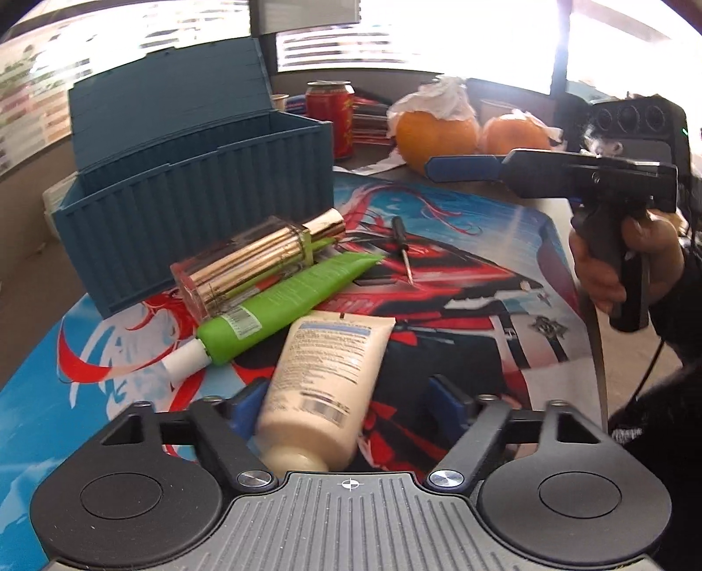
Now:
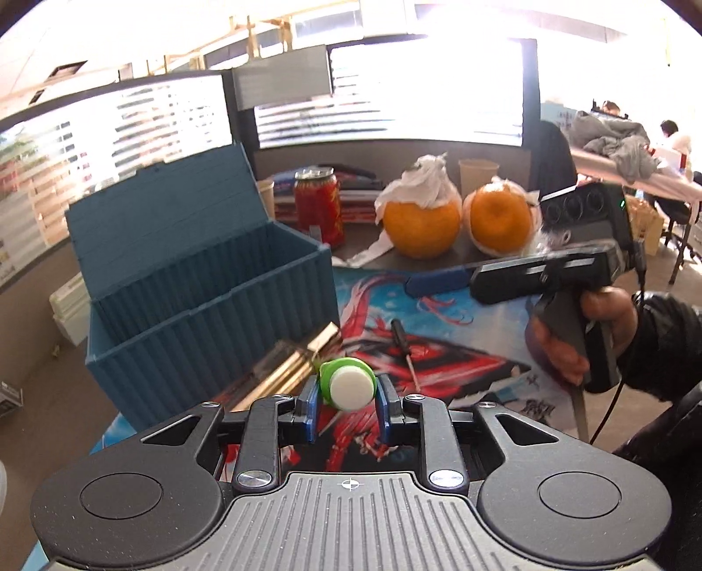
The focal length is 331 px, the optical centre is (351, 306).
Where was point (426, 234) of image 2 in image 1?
[439, 147]
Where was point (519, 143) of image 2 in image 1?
[545, 92]
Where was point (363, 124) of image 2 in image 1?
[385, 54]
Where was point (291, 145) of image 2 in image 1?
[309, 70]
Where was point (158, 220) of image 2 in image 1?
[160, 99]
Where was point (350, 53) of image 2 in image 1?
out of view
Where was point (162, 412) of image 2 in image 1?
[125, 284]
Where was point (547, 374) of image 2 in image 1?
[560, 297]
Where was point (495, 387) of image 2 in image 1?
[500, 295]
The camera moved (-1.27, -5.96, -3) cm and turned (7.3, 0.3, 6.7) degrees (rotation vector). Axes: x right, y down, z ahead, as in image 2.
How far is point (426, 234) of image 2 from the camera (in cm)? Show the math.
Same point in image 1: (439, 147)
Lens distortion: too large to triangulate
Estimated depth ≈ 38.8 cm
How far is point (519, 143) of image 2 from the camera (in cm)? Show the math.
Same point in image 1: (545, 92)
Lens distortion: too large to triangulate
Estimated depth ≈ 50.1 cm
